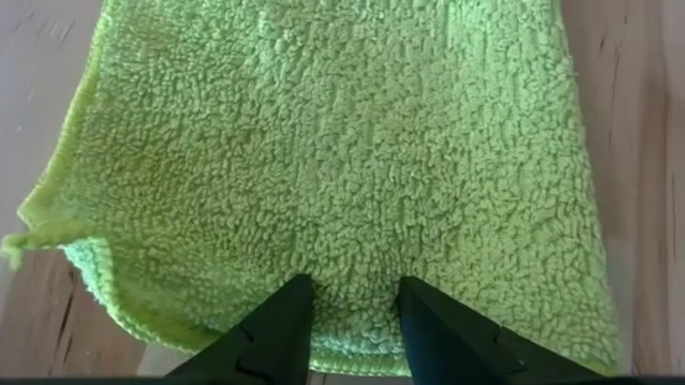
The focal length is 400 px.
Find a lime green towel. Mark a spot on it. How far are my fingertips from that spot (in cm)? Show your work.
Where the fingertips would meet: at (361, 296), depth ~ 11.0 cm
Lime green towel: at (333, 140), depth ~ 12.1 cm
Ahead = object depth - fingertip depth = 12.1 - 11.0 = 1.1 cm
Right of the fingertips ~ -0.7 cm
Down from the fingertips ~ -4.5 cm
Straight-line distance = sqrt(ahead**2 + right**2 + down**2) = sqrt(1.1**2 + (-0.7)**2 + (-4.5)**2) = 4.7 cm
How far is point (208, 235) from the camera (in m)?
0.111
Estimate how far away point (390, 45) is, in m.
0.131
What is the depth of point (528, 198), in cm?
11.7
